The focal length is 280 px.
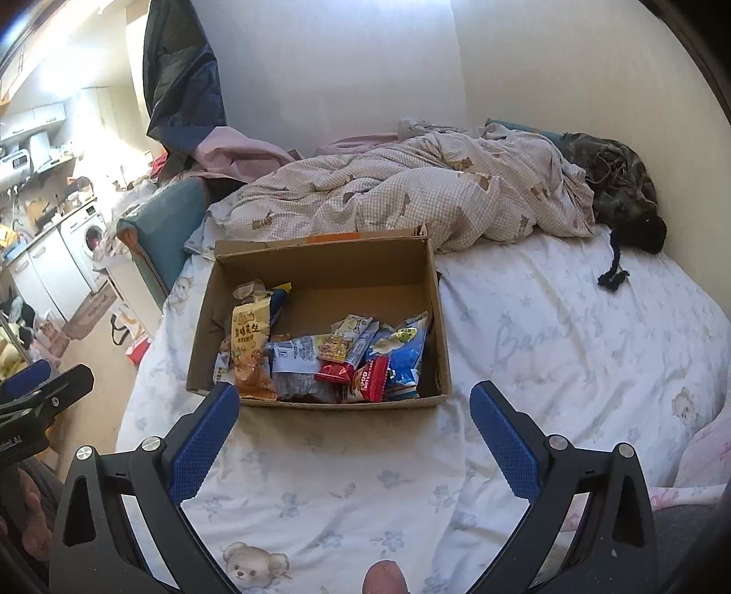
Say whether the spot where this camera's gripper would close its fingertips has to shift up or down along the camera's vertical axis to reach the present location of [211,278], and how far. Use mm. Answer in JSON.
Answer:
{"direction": "up", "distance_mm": 69}

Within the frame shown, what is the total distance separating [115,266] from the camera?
2.403ft

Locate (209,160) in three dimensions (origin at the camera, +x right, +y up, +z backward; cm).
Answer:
(-53.6, 52.9, -84.4)

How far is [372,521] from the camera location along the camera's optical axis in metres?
0.213

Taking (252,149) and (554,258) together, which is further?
(252,149)

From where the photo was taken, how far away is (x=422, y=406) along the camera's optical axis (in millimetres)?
310

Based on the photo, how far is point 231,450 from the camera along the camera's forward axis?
288 millimetres

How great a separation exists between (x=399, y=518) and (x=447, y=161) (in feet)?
2.401

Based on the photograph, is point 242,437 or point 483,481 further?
point 242,437

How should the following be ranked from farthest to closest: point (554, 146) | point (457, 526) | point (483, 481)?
point (554, 146) → point (483, 481) → point (457, 526)

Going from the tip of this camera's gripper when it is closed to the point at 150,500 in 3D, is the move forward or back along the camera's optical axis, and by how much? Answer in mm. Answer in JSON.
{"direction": "back", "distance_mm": 88}

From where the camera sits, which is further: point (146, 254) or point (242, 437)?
point (146, 254)

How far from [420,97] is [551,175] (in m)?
1.259

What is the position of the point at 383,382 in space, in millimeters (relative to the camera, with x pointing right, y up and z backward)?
(27, -74, -258)

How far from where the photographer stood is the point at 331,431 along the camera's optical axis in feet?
0.995

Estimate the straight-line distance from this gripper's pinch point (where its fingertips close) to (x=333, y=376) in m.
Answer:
0.172

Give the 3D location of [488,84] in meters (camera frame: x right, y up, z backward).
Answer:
(0.771, 1.260, -1.107)

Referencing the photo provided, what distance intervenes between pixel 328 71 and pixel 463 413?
177.7 cm

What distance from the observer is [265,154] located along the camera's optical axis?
101.9cm

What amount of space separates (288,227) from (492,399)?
68.1cm

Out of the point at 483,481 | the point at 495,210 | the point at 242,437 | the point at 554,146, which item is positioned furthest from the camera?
the point at 554,146

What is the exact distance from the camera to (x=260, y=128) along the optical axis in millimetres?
1406

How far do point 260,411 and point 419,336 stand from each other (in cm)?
22.0

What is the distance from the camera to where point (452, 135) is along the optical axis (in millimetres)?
642

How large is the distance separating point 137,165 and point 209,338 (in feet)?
12.285

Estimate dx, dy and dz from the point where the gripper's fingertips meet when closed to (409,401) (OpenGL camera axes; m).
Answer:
(0.050, -0.054, -0.119)

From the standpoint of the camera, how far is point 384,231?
488 mm
